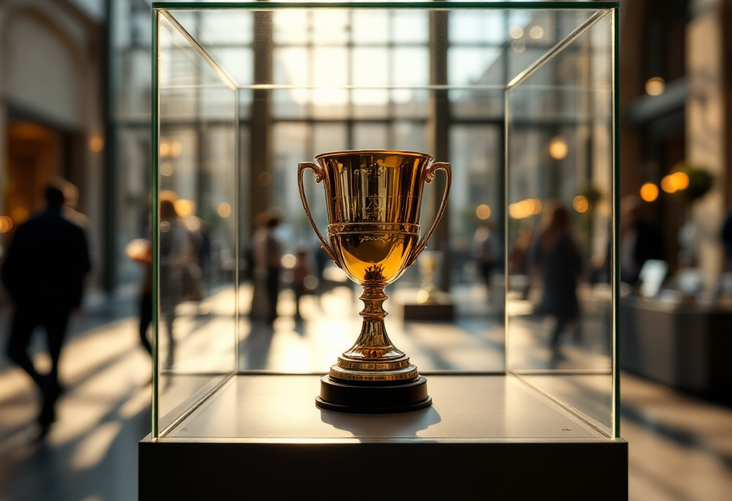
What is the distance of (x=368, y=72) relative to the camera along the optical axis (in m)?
2.32

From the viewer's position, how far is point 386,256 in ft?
5.87

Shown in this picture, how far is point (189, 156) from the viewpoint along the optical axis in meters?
2.83

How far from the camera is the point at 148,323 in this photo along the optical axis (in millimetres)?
4427

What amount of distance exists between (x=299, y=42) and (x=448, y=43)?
46 cm

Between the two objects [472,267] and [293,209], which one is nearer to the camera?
[293,209]

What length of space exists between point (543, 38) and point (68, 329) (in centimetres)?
736

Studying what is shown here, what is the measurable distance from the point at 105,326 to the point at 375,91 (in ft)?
22.7

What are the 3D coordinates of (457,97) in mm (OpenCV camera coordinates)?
(438, -732, 3175)

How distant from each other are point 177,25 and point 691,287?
4691 millimetres

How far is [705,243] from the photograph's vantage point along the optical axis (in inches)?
385

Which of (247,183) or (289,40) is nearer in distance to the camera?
(289,40)

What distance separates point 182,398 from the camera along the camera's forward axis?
1.83 metres

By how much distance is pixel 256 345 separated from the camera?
12.2 ft

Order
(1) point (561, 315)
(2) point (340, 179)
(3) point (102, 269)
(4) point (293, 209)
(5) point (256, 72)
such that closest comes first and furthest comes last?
(2) point (340, 179) → (5) point (256, 72) → (1) point (561, 315) → (4) point (293, 209) → (3) point (102, 269)

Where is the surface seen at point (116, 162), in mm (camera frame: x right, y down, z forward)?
(-4907, -1737, 12738)

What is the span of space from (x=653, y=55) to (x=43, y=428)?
12.3 metres

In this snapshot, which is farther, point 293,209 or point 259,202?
point 293,209

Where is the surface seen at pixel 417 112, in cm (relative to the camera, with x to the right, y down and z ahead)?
(28, -76, 365)

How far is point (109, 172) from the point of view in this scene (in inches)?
497

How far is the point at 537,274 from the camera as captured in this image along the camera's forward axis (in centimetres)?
596

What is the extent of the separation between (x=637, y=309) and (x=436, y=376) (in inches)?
135

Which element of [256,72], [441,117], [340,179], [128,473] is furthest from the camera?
[441,117]
